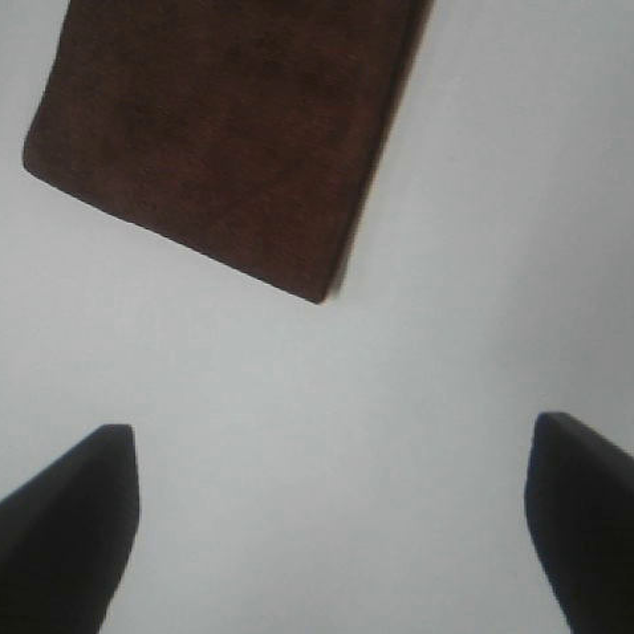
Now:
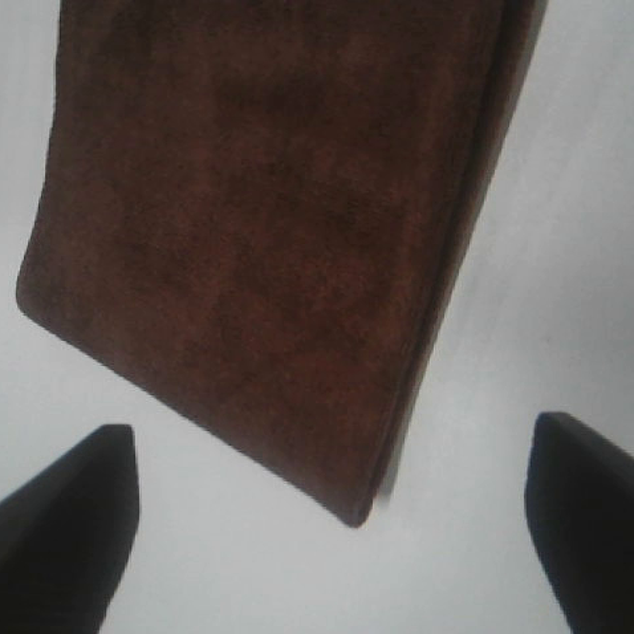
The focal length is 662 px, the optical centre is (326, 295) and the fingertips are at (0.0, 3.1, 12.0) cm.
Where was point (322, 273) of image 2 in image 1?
[297, 119]
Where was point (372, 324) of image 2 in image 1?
[334, 153]
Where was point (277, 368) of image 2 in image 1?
[259, 193]
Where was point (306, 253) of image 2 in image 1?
[285, 105]
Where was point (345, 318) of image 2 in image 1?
[314, 151]
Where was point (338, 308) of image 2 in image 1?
[309, 144]
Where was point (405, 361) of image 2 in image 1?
[359, 176]
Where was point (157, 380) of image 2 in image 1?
[155, 211]
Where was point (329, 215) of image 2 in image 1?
[304, 75]
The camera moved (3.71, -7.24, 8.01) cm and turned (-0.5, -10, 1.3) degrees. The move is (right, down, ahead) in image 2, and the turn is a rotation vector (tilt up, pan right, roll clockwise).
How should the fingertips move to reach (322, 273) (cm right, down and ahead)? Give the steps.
Match in image 1: (297, 119)
Lens distortion: small
Corrected for the turn = (297, 119) rotated by (0.5, 10, -1.3) degrees = (409, 111)
Parallax in y = 111 − 273 = -162 px
Pixels from centre = 111 − 295 = -184 px
Depth = (focal length × move down − pixels from centre × move ahead) / parallax = (662 × (-7.24) − (-184) × 8.01) / (-162) = (-4792.88 − (-1473.84)) / (-162) = -3319.04 / (-162) = 20.5 cm
Right of the camera = (x − centre x) × depth / focal length = (322 − 326) × 20.5 / 662 = -0.1 cm
Down from the camera = (y − centre y) × depth / focal length = (273 − 295) × 20.5 / 662 = -0.7 cm
Offset = (right, down, depth) − fingertips = (-0.1, -0.7, 20.5) − (0.0, 3.1, 12.0) = (-0.1, -3.8, 8.5) cm
Is that point where the fingertips would close? no
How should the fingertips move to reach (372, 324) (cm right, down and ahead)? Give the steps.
Match in image 1: (334, 153)
Lens distortion: small
Corrected for the turn = (334, 153) rotated by (0.5, 10, -1.3) degrees = (448, 143)
Parallax in y = 143 − 324 = -181 px
Pixels from centre = 143 − 295 = -152 px
Depth = (focal length × move down − pixels from centre × move ahead) / parallax = (662 × (-7.24) − (-152) × 8.01) / (-181) = (-4792.88 − (-1217.52)) / (-181) = -3575.36 / (-181) = 19.8 cm
Right of the camera = (x − centre x) × depth / focal length = (372 − 326) × 19.8 / 662 = 1.4 cm
Down from the camera = (y − centre y) × depth / focal length = (324 − 295) × 19.8 / 662 = 0.9 cm
Offset = (right, down, depth) − fingertips = (1.4, 0.9, 19.8) − (0.0, 3.1, 12.0) = (1.4, -2.2, 7.8) cm
Is that point where the fingertips would close? no
